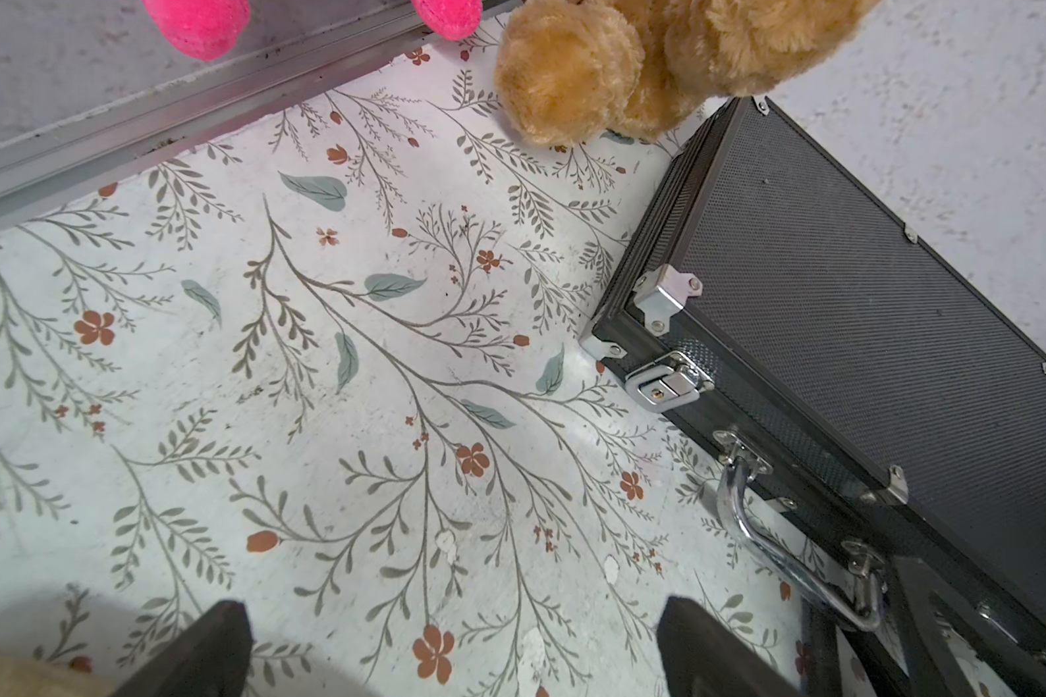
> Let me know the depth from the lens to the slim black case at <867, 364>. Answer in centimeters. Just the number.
22.7
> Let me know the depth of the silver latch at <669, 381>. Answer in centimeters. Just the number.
21.6
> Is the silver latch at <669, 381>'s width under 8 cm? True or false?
true
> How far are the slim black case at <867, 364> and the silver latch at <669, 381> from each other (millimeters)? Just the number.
108
